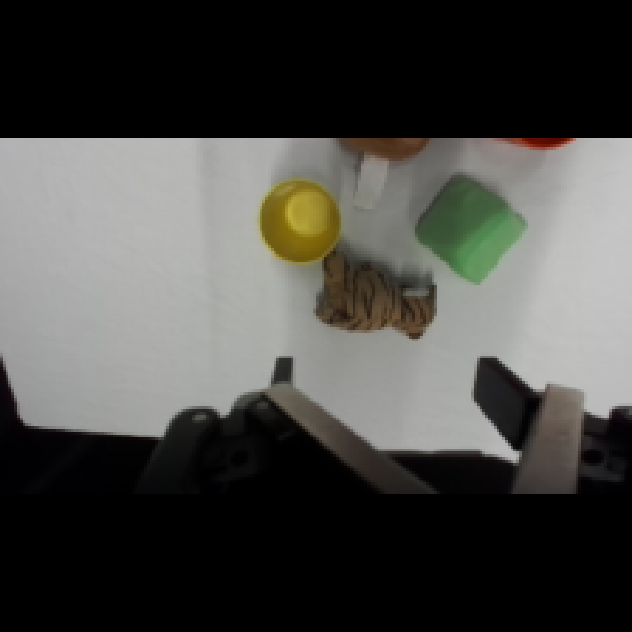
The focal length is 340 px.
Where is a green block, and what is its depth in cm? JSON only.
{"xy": [469, 227], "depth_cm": 34.0}
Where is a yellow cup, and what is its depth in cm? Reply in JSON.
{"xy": [300, 221], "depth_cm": 39.2}
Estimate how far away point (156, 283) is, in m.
0.440
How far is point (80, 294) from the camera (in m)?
0.456
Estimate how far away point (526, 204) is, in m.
0.366
